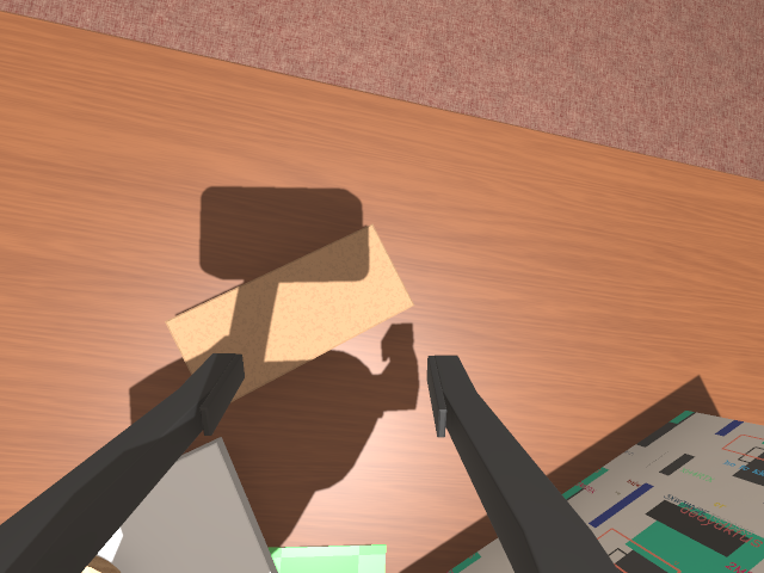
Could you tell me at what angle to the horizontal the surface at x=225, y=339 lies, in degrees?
0°
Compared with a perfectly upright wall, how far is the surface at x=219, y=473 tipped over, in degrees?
90°
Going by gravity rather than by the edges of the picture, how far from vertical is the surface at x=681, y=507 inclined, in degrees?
0°
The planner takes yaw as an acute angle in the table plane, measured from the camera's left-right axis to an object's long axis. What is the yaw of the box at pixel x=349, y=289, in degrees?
28°
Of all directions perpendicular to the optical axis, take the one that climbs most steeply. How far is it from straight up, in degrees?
78°
